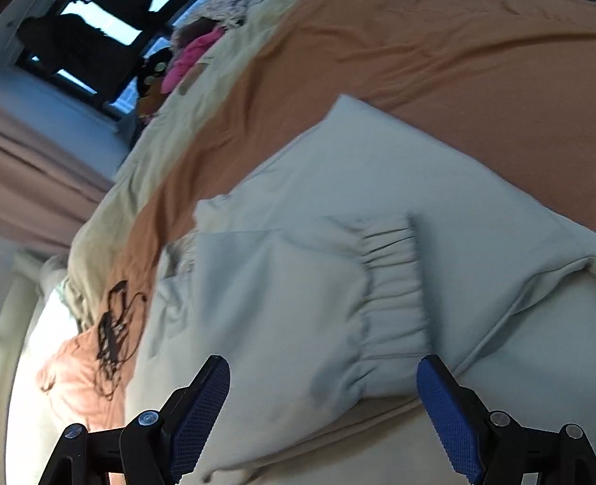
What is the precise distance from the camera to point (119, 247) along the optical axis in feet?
2.841

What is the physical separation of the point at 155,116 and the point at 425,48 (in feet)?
4.500

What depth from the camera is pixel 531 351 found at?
90 mm

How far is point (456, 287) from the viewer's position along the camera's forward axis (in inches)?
5.21

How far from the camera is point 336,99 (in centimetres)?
36.3

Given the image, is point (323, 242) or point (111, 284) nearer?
point (323, 242)

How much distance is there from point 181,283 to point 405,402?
0.386 m

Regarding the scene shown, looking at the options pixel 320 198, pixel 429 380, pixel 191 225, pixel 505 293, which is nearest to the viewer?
pixel 429 380

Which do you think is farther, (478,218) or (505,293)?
(478,218)

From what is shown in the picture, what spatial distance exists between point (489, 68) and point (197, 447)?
341 mm

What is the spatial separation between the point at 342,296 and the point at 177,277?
361mm

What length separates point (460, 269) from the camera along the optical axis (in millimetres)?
136

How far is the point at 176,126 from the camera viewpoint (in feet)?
2.581

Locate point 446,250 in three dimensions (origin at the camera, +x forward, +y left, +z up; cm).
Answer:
(14.7, -8.3, -0.3)

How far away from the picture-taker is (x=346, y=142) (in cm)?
27.1

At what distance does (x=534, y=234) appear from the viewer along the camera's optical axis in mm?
111

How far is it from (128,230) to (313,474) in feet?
3.139

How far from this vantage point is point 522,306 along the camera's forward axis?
3.96 inches

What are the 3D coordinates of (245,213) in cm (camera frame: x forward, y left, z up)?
(37.0, 6.8, 3.8)

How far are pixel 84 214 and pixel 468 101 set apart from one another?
1.684 m

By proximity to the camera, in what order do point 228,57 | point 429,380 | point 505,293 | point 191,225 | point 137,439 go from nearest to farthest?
point 137,439 < point 429,380 < point 505,293 < point 191,225 < point 228,57

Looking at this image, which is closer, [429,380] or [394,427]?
[429,380]

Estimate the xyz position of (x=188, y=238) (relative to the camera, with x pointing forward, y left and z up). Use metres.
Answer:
(0.513, 0.204, 0.012)
